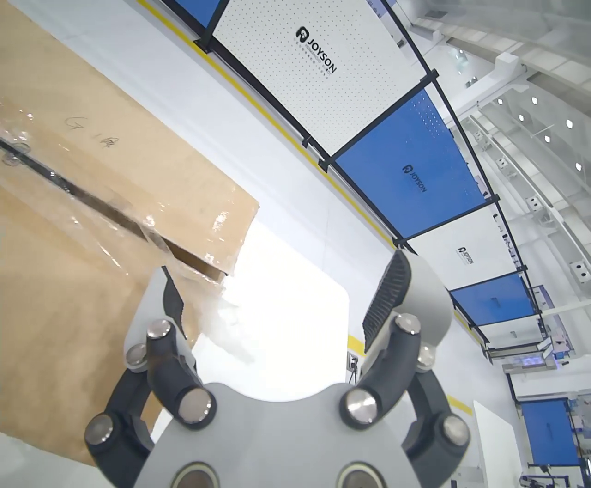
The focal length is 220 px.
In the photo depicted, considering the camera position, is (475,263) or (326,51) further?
(475,263)

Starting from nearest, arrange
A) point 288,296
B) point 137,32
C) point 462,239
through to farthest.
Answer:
point 288,296
point 137,32
point 462,239

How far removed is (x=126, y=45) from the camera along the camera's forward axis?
1.203 meters

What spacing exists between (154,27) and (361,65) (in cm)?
157.3

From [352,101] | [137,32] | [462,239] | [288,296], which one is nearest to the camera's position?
[288,296]

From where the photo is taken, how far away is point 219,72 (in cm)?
176.8

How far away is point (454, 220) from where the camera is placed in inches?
102.12

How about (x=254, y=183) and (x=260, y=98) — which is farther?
(x=260, y=98)

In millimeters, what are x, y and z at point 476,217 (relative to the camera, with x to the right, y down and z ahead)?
(2185, -289, 2479)

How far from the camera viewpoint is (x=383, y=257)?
7.982ft

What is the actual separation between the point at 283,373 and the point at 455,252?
340.2cm

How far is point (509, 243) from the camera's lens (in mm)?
2624

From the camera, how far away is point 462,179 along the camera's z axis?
87.63 inches

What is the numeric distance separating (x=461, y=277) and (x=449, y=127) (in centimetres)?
234.0

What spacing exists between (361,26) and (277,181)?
1.358m

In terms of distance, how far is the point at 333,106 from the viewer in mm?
2027

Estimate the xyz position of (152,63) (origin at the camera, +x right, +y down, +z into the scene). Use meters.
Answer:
(-0.834, -1.100, 1.291)

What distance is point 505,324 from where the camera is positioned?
384.5cm

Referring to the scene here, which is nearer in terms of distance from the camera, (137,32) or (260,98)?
(137,32)

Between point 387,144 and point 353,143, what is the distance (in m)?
0.330

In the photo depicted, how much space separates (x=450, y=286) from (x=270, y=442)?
14.056ft

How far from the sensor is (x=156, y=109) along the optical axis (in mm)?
1180

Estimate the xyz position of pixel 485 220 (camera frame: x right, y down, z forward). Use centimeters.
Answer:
(228.9, -25.3, 247.5)
